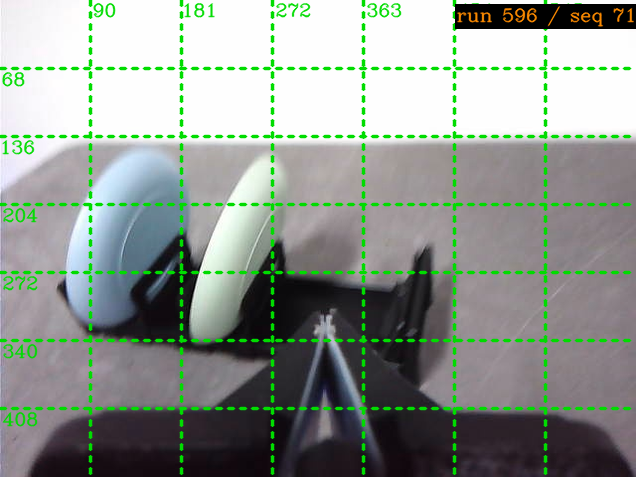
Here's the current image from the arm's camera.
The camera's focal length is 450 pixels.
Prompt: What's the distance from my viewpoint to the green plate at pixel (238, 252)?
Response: 38.2 cm.

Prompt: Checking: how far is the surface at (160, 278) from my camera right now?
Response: 53.4 cm.

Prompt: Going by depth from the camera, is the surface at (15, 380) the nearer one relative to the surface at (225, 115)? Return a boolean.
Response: True

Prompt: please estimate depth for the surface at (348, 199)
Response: 69.9 cm.

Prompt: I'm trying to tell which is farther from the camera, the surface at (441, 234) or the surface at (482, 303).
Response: The surface at (441, 234).

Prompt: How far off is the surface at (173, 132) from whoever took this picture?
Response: 95.2 cm.

